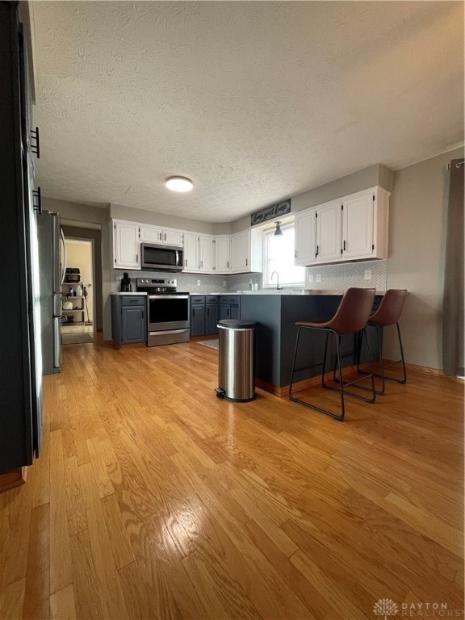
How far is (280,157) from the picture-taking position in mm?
2873

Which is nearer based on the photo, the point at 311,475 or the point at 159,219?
the point at 311,475

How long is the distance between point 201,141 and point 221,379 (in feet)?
7.98

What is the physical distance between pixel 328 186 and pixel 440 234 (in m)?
1.55

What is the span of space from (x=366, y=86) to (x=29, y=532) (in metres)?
3.24

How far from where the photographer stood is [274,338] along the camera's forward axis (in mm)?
2209

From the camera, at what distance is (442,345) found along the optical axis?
8.86ft

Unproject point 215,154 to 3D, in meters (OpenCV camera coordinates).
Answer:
(-0.20, -1.79, 2.84)

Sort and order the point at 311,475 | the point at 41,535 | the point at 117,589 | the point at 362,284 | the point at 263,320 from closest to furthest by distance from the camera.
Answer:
the point at 117,589 < the point at 41,535 < the point at 311,475 < the point at 263,320 < the point at 362,284

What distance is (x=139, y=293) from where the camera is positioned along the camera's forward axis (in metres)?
4.25

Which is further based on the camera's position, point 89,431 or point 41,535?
point 89,431

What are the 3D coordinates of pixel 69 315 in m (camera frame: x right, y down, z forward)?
(-4.87, 0.16, 7.32)

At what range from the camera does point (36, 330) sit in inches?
51.9

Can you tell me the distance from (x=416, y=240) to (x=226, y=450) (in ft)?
10.5

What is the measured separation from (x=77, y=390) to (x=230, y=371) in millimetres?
1474

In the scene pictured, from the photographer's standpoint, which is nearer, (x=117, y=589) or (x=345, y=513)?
(x=117, y=589)

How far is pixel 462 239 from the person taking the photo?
255 centimetres

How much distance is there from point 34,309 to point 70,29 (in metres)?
1.71

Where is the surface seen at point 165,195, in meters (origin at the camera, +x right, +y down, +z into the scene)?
(-1.09, -1.87, 4.02)

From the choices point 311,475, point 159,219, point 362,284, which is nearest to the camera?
point 311,475

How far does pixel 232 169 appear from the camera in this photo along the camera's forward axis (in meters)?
3.19

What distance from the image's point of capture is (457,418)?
5.93 feet

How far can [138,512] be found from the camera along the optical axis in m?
1.02
